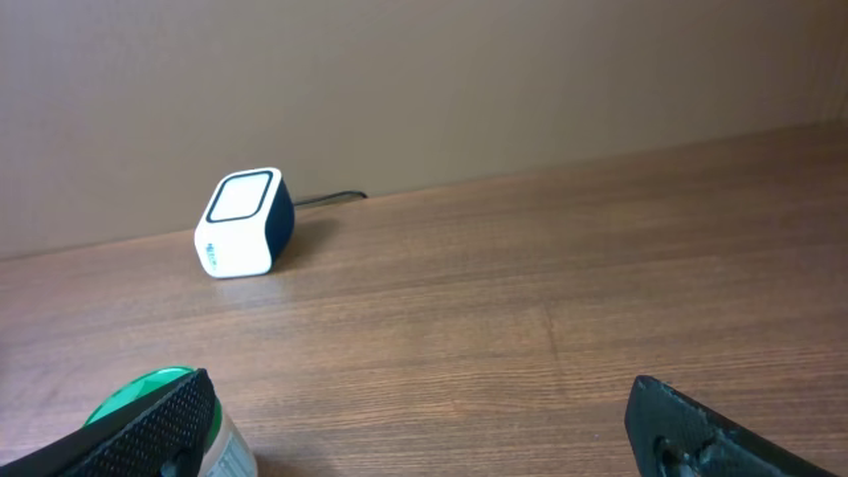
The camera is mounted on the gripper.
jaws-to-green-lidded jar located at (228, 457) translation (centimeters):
10.2 to the left, 12.9 down, 8.4 forward
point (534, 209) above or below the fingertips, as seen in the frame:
above
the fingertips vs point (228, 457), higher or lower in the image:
higher
